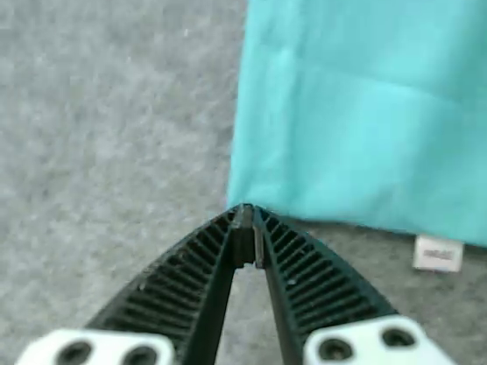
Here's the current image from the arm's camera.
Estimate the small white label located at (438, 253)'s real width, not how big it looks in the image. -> That'd be about 1.5 centimeters.
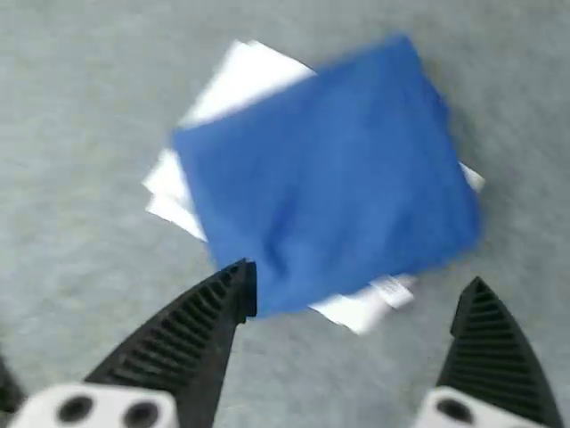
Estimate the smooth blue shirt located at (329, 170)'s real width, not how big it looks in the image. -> That'd be about 16.3 centimeters.
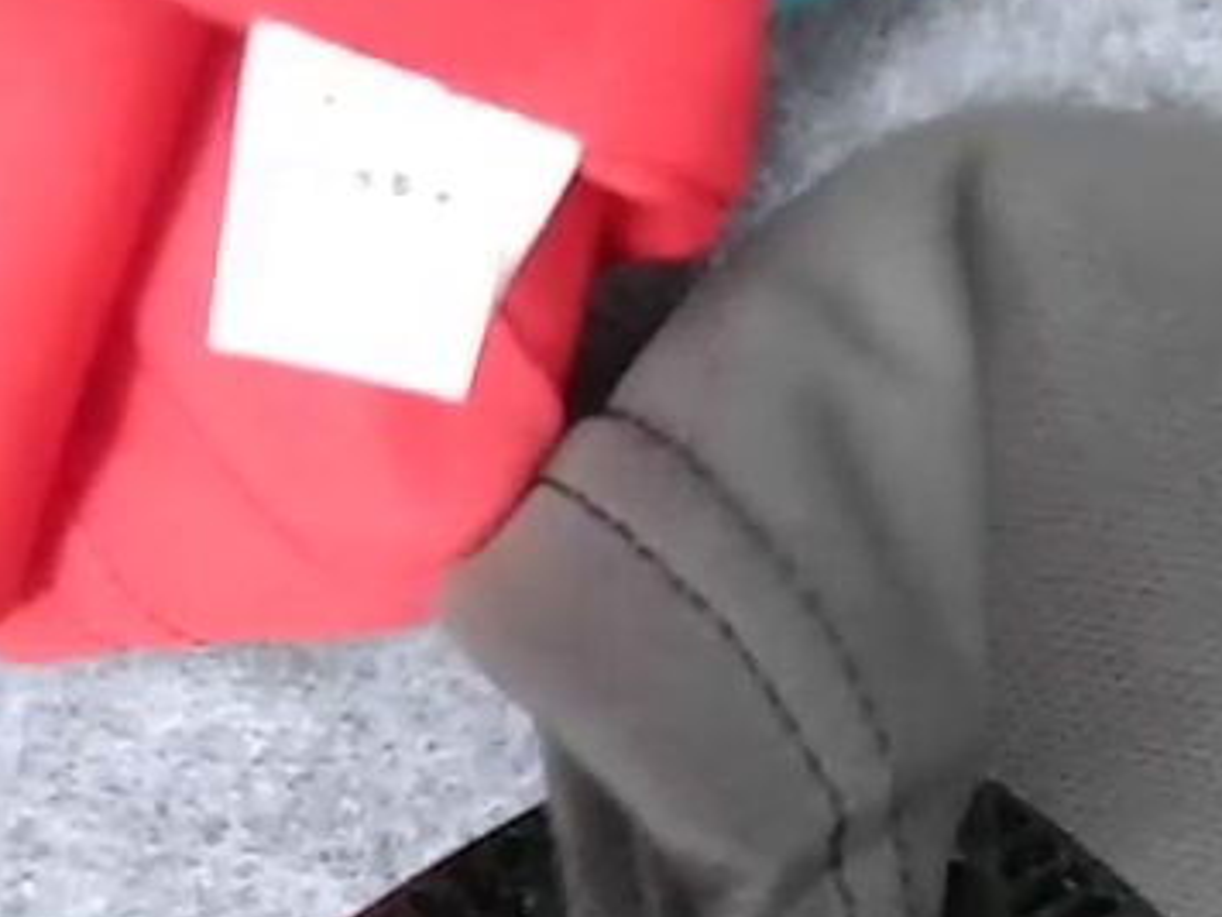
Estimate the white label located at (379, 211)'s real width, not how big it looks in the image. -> That'd be about 1.6 centimeters.
